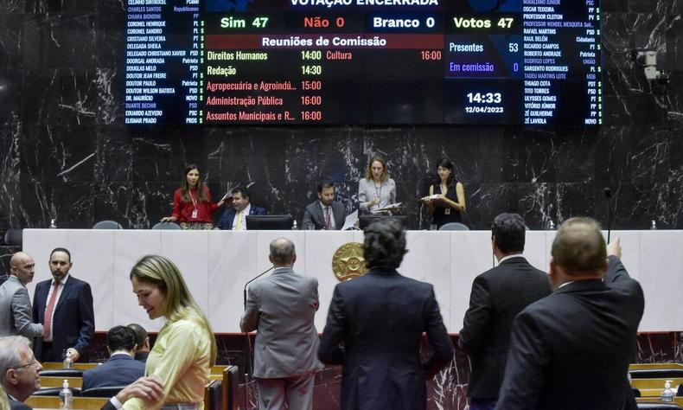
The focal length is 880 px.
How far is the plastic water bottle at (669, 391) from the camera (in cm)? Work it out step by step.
Opposite edges: (668, 379), (668, 402)
True size ≈ 13.1 cm
Size in pixels = 402 - 379 = 23 px
Distance = focal length * true size / size in pixels = 880 * 13.1 / 23 = 501.2 cm
